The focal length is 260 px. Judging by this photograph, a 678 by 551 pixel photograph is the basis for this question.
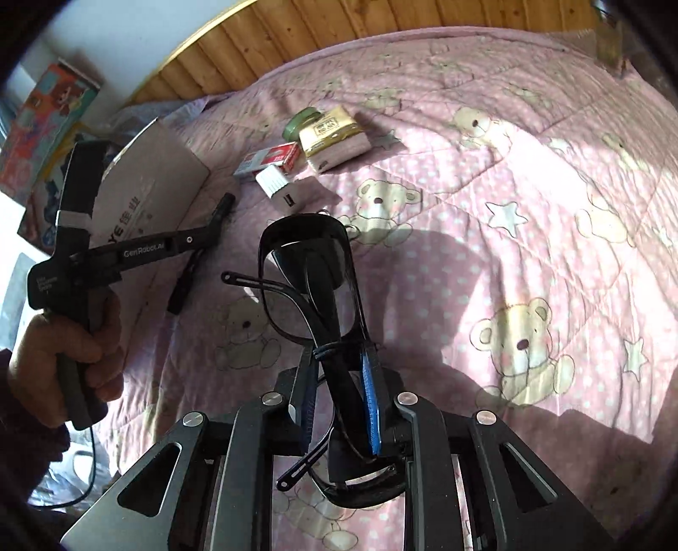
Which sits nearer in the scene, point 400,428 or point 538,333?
point 400,428

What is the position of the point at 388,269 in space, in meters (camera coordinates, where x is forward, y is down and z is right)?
(0.154, -0.007, 0.031)

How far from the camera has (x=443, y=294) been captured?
0.441 ft

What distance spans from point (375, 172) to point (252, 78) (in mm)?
582

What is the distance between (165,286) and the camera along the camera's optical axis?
0.245 meters

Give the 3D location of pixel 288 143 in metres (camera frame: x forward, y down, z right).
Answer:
(0.241, -0.142, -0.049)

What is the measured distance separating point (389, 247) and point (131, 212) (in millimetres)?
280

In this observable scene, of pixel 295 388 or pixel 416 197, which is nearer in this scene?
pixel 295 388

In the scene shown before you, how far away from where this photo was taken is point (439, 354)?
122 millimetres

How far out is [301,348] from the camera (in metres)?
0.154

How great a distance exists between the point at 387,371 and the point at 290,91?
1.504 ft

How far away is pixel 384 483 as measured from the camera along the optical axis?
83mm

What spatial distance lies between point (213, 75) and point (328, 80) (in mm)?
424

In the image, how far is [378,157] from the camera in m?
0.200

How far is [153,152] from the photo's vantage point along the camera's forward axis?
23.1cm

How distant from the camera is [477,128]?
0.173 meters

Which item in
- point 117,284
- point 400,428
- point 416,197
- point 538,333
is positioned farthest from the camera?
point 117,284

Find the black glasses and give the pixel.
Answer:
(313,289)
